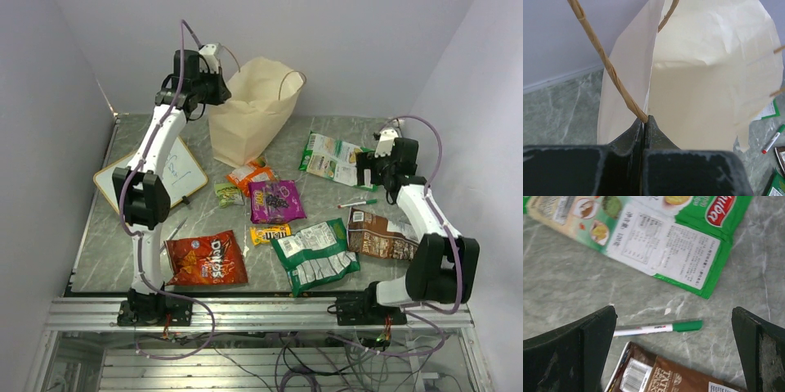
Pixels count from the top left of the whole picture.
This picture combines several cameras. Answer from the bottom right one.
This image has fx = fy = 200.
Prompt: how far do the fingers have to go forward to get to the cassava packet at (x=667, y=232)
Roughly is fine.
Response: Approximately 15cm.

